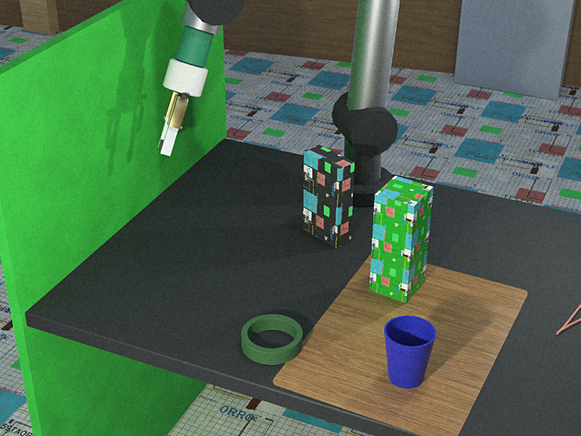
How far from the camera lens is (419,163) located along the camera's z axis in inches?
128.85

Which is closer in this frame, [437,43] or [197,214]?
[197,214]

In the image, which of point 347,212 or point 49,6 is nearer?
point 347,212

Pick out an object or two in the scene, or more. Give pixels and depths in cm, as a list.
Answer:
- box [328, 195]: 167.8 cm

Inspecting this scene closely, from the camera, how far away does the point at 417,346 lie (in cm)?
134.4

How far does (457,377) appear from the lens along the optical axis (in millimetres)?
1418

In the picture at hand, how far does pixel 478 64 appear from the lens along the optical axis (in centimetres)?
377.9

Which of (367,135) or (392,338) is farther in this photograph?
(367,135)

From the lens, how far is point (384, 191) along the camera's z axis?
1515 millimetres

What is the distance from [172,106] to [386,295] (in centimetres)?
49.4

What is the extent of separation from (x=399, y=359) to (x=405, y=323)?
0.07 m

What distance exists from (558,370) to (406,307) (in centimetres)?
26.4

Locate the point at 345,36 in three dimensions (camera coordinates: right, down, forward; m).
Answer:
(0.229, -0.756, 3.993)

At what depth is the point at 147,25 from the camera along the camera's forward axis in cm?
169.9

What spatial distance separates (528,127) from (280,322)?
2259 mm

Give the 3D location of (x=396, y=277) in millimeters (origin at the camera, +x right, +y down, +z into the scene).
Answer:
(174, 97, 1560)

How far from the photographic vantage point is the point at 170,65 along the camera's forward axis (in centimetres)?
166.5

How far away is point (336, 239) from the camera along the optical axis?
5.593 ft
